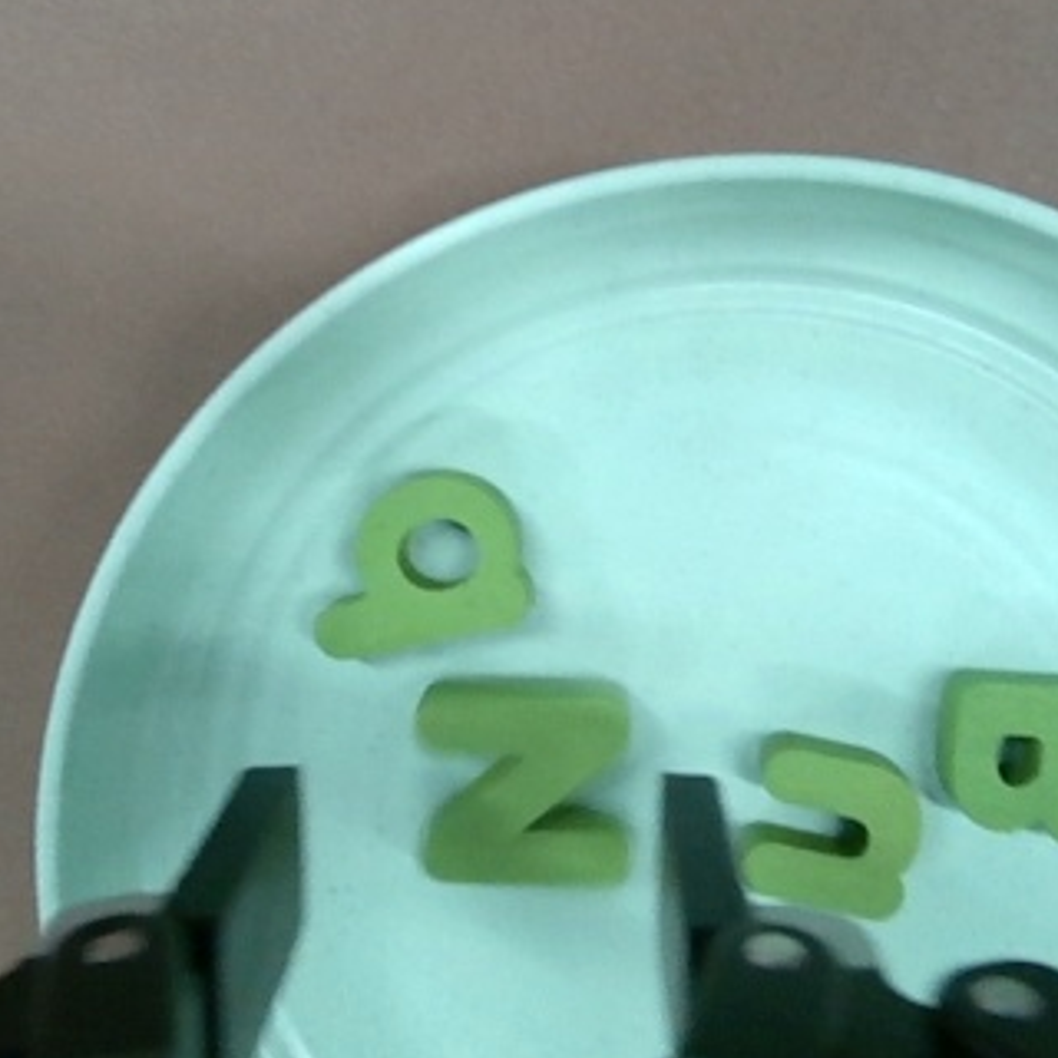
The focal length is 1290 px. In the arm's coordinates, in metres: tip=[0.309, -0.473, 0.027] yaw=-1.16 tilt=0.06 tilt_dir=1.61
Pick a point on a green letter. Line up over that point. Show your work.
Green letter: at (553, 735)
Going straight down, the gripper lands at: (497, 807)
Gap right in the image ≈ 0.008 m
Gap up in the image ≈ 0.011 m
Image right, in the arm's axes = (cos(yaw), sin(yaw)) = (cos(-1.16), sin(-1.16)) = (0.399, -0.917)
Image up, in the arm's axes = (-sin(yaw), cos(yaw)) = (0.917, 0.399)
Move = gap right · image right + gap up · image up = 0.008 · (0.399, -0.917) + 0.011 · (0.917, 0.399) = (0.013, -0.003) m
New position = tip + move = (0.309, -0.473) + (0.013, -0.003) = (0.322, -0.476) m
Distance to move = √(0.013² + (-0.003)²) = 0.013 m
Already lined up (within 0.02 m)? 0.013 < 0.02, so yes
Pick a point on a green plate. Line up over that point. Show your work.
Green plate: at (838, 431)
Going straight down, the gripper lands at: (497, 807)
Gap right in the image ≈ 0.050 m
Gap up in the image ≈ 0.055 m
Image right, in the arm's axes = (cos(yaw), sin(yaw)) = (cos(-1.16), sin(-1.16)) = (0.399, -0.917)
Image up, in the arm's axes = (-sin(yaw), cos(yaw)) = (0.917, 0.399)
Move = gap right · image right + gap up · image up = 0.050 · (0.399, -0.917) + 0.055 · (0.917, 0.399) = (0.070, -0.024) m
New position = tip + move = (0.309, -0.473) + (0.070, -0.024) = (0.379, -0.497) m
Distance to move = √(0.070² + (-0.024)²) = 0.074 m
Already lined up (within 0.02 m)? 0.074 ≥ 0.02, so no
